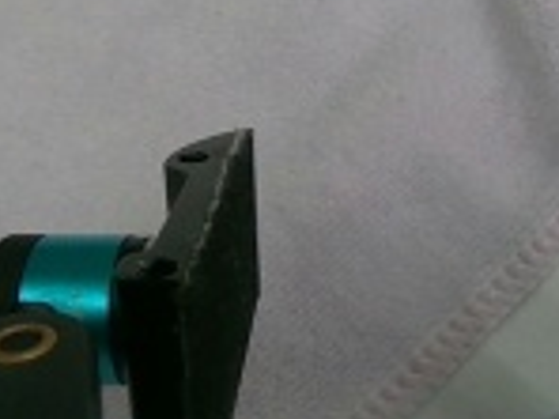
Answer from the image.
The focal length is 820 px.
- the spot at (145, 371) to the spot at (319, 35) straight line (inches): 3.6
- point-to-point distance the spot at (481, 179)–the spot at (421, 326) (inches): 1.1
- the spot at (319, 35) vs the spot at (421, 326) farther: spot at (319, 35)
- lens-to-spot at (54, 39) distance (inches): 6.1
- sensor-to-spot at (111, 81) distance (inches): 5.9
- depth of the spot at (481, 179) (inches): 5.3
